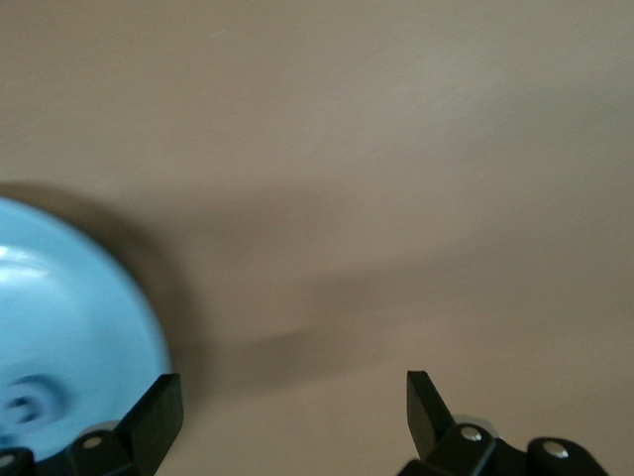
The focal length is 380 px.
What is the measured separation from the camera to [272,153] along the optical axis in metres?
0.210

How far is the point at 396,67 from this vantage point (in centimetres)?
20.5

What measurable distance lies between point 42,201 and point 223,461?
0.189 m

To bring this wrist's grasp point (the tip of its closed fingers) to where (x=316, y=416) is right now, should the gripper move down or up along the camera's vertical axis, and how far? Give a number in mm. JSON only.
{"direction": "down", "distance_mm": 52}

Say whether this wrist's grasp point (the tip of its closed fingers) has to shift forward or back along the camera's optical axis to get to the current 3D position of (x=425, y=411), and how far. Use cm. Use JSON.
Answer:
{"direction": "back", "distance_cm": 4.4}

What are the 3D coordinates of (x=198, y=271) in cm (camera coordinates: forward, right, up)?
(21.9, -6.9, -1.8)

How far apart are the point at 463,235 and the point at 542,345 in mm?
92

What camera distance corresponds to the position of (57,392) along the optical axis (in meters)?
0.220

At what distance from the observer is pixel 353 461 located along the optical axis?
0.249m

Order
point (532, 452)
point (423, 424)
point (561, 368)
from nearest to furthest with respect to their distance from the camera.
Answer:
1. point (532, 452)
2. point (423, 424)
3. point (561, 368)

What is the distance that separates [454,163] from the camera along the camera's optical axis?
0.217 metres

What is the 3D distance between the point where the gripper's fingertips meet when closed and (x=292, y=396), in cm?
8.3

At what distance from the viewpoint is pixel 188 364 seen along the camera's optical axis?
0.229 m

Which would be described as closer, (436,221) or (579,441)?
(436,221)

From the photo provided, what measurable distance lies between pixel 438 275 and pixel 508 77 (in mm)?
117

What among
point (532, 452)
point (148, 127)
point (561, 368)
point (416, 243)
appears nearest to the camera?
point (532, 452)

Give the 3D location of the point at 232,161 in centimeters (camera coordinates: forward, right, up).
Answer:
(20.9, -4.7, 4.3)

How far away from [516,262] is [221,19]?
215 millimetres

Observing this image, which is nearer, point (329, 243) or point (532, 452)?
point (532, 452)

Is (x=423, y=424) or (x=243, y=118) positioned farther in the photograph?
(x=243, y=118)

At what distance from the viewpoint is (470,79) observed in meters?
0.209

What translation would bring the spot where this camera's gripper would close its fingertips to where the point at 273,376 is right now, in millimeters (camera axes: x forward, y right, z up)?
(71, -17, -24)

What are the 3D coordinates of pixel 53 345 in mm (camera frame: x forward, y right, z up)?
(216, -151, -60)

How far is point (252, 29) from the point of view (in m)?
0.198

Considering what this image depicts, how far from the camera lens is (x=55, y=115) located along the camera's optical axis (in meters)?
0.199

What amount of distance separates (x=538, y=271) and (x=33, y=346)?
299 mm

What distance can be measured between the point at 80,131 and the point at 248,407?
185 millimetres
